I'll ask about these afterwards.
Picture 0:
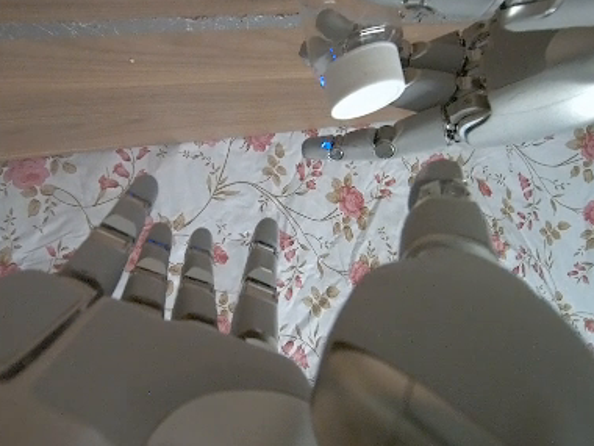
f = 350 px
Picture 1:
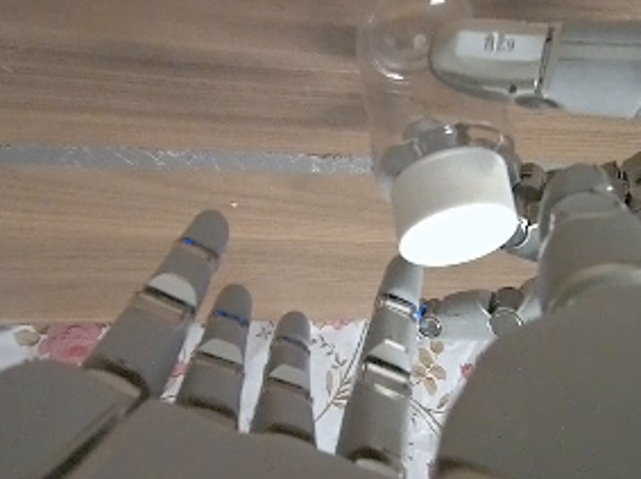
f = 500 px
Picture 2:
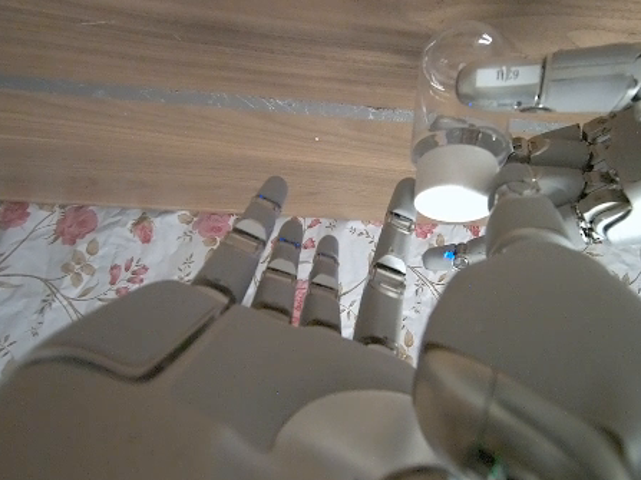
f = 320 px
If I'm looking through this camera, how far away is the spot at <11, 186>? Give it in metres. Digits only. 0.499
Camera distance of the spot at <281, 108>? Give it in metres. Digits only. 0.328
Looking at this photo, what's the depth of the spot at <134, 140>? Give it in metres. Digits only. 0.386
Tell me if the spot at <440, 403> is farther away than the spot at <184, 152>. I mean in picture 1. Yes.
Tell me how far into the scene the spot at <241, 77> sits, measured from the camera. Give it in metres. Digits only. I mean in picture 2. 0.295
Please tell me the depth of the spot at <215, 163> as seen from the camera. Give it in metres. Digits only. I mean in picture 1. 0.341
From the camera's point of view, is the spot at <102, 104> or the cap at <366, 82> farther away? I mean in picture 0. spot at <102, 104>
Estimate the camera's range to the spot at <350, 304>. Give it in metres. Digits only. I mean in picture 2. 0.539
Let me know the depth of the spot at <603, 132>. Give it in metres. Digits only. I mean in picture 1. 0.343
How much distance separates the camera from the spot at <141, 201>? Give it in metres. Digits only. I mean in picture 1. 0.366
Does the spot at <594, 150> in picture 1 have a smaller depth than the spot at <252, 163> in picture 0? Yes.
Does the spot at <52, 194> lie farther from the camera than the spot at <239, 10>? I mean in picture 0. Yes.
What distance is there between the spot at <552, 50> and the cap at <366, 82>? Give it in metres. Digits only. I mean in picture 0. 0.093
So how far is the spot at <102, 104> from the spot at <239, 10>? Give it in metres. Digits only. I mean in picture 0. 0.194
